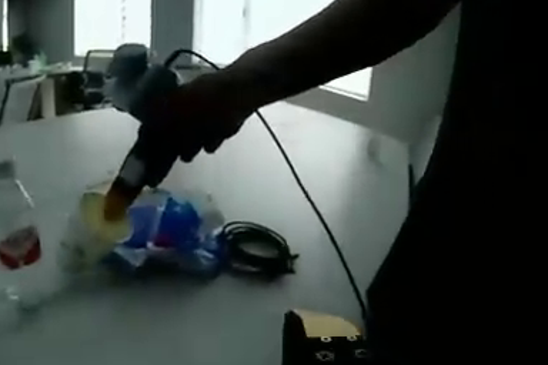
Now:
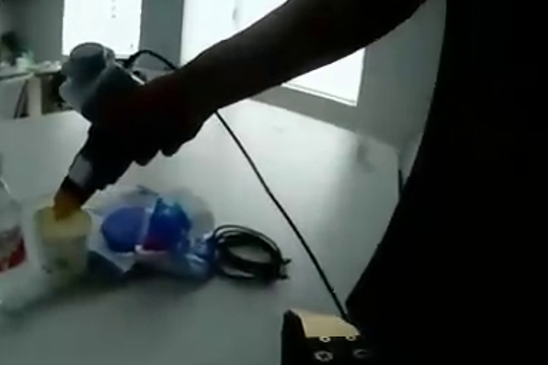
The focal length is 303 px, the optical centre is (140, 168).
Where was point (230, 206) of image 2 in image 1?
[239, 202]
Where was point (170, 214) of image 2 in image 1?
[181, 212]
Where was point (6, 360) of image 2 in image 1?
[21, 352]
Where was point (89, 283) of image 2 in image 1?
[102, 278]
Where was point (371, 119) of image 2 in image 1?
[382, 113]
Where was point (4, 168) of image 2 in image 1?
[19, 171]
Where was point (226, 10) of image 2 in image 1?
[236, 8]
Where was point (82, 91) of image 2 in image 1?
moved
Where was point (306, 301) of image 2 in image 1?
[312, 296]
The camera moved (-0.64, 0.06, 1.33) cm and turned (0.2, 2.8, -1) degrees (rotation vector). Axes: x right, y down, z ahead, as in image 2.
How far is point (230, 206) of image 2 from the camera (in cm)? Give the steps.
Same point in image 1: (239, 202)
Lens distortion: small
Without the rotation = (239, 202) rotated by (-0.2, -2.8, 1) degrees = (222, 204)
Parallax in x = 222 - 230 = -8 px, too small to triangulate
Depth: about 50.5 cm
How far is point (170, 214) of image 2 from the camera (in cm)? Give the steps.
Same point in image 1: (181, 212)
Lens distortion: small
Without the rotation = (181, 212) rotated by (-0.2, -2.8, 1) degrees = (165, 213)
Parallax in x = 165 - 170 = -5 px, too small to triangulate
Depth: about 41.3 cm
